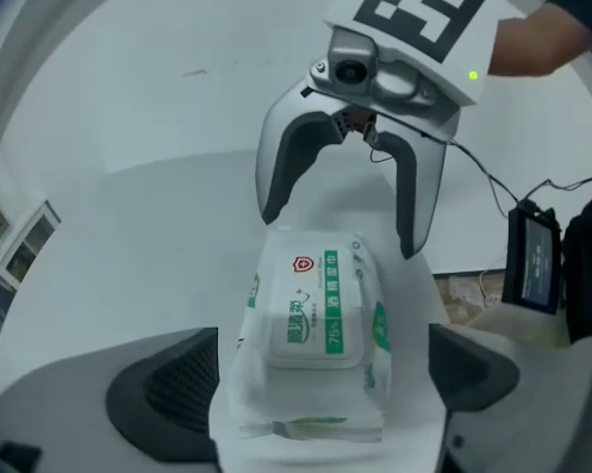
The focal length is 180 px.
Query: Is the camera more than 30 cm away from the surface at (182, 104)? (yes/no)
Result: Yes.
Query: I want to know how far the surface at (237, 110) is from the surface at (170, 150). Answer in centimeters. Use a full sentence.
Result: The 3D distance between the surface at (237, 110) and the surface at (170, 150) comes to 31.4 cm.
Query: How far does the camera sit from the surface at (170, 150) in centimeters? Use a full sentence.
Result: The z-distance from the camera to the surface at (170, 150) is 58.4 cm.
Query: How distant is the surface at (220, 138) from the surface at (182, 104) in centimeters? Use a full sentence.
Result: Measured point to point, the surface at (182, 104) and the surface at (220, 138) are 17.2 cm apart.
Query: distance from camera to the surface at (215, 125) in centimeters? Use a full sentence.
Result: Seen from the camera, the surface at (215, 125) lies at a depth of 51.6 cm.
